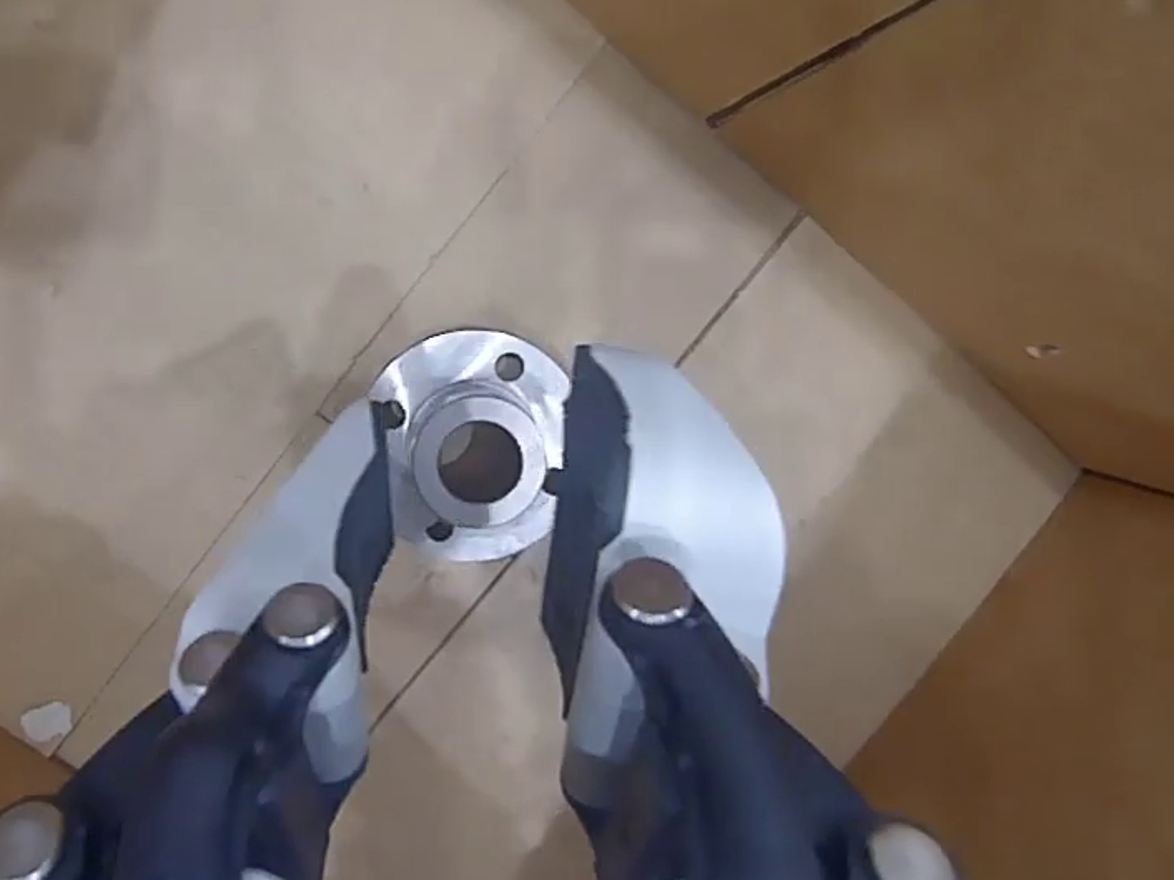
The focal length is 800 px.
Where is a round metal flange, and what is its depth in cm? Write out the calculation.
Location: (474, 403)
Edge pixels: (449, 557), (476, 328)
Size in the image = √((476 − 449)² + (557 − 328)²) = 231 px
Actual size ≈ 5.4 cm
Distance from the camera = focal length × actual size ÷ size in the image = 800 × 5.4 ÷ 231 = 18.7 cm
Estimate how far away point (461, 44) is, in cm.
17.6
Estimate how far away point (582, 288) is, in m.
0.187
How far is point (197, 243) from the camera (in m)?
0.180
